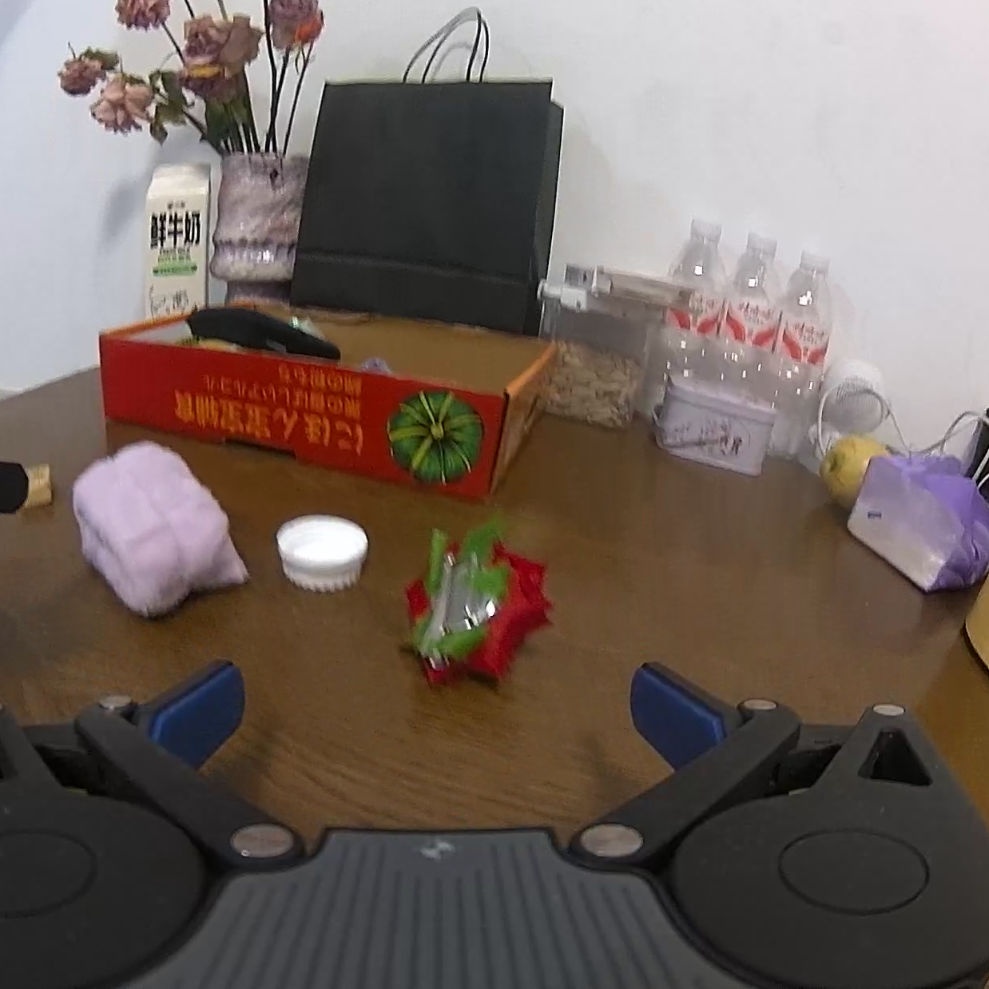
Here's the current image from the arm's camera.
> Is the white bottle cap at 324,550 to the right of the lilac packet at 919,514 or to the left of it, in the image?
Left
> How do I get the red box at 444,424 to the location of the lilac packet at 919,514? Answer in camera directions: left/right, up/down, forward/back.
Right by 34.7 cm, down by 5.0 cm, back by 1.1 cm
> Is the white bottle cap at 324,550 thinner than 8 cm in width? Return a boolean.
True
